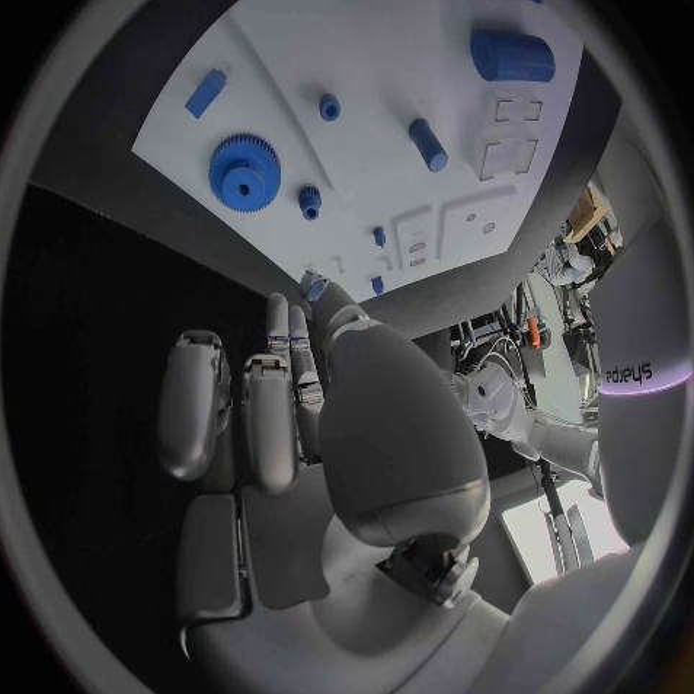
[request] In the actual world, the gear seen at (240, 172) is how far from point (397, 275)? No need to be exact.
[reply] Approximately 11 inches.
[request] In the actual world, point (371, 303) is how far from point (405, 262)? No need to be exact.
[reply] Approximately 5 inches.
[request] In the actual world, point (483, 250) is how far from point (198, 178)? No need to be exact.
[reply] Approximately 16 inches.
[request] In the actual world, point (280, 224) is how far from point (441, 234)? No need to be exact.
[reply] Approximately 8 inches.
